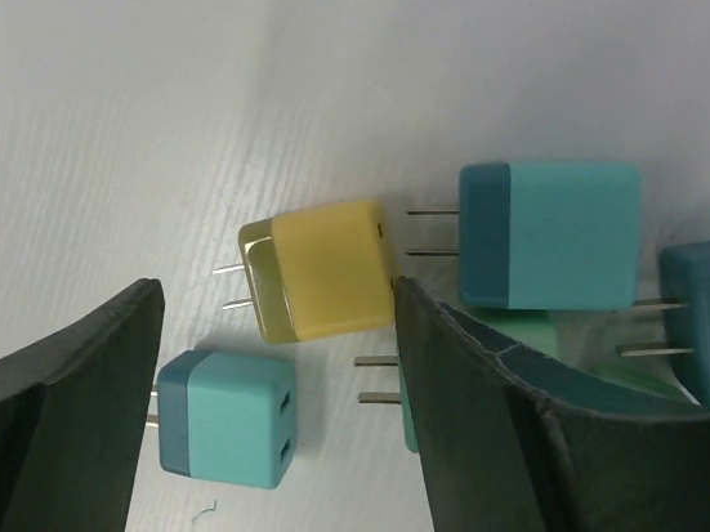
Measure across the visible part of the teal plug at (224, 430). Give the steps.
Physical size ≈ 4.5 cm
Edges: (221, 482), (229, 352)
Size in the image = √((229 − 221)² + (482 − 352)²) = 130 px
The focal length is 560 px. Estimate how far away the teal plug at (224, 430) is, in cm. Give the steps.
Depth = focal length × physical size ÷ size in the image = 560 × 4.5 ÷ 130 = 19.4 cm
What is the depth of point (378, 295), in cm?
16.8
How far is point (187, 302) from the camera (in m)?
0.22
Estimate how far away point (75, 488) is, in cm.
8.7
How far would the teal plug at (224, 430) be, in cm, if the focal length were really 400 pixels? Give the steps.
Depth = focal length × physical size ÷ size in the image = 400 × 4.5 ÷ 130 = 13.8 cm
